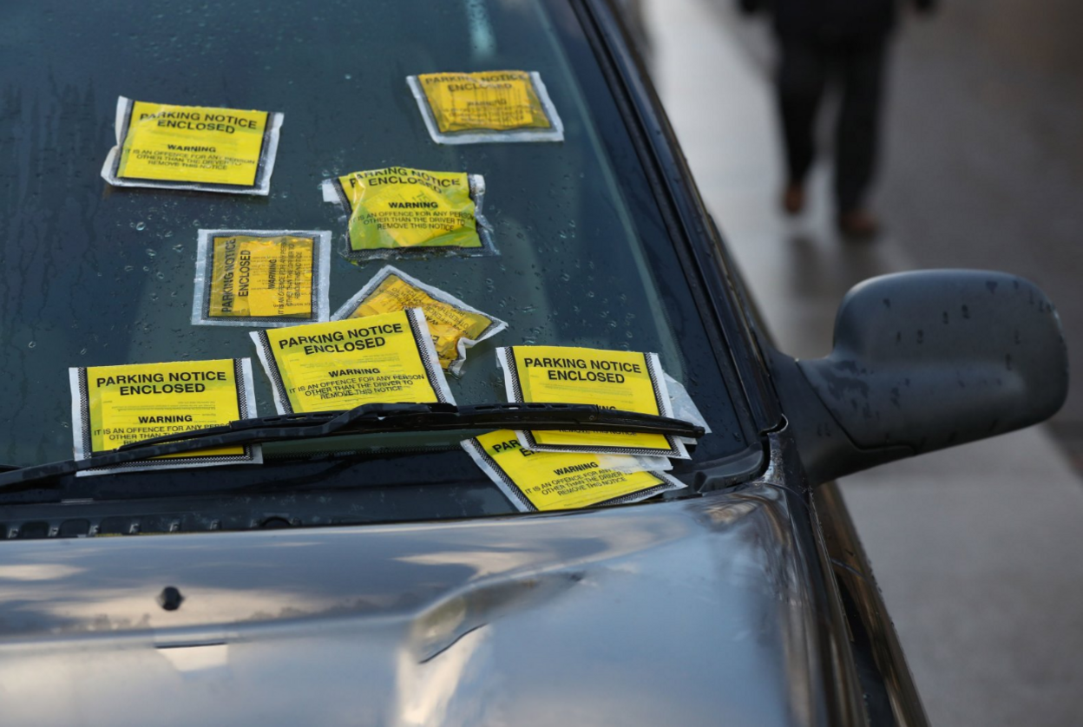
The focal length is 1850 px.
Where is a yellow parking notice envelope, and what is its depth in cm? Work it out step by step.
Location: (562, 474)
Edge pixels: (467, 453), (684, 486)
Apparent span = √((684 - 467)² + (486 - 453)²) = 219 px
Physical span ≈ 17.0 cm
Depth = focal length × physical span / apparent span = 1850 × 17.0 / 219 = 143.6 cm
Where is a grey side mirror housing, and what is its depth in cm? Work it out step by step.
Location: (924, 370)
Edge pixels: (787, 417), (1058, 322)
Apparent span = √((1058 - 787)² + (417 - 322)²) = 287 px
Physical span ≈ 25.0 cm
Depth = focal length × physical span / apparent span = 1850 × 25.0 / 287 = 161.1 cm
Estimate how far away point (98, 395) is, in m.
1.446
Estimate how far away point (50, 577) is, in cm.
130.9
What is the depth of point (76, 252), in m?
1.530
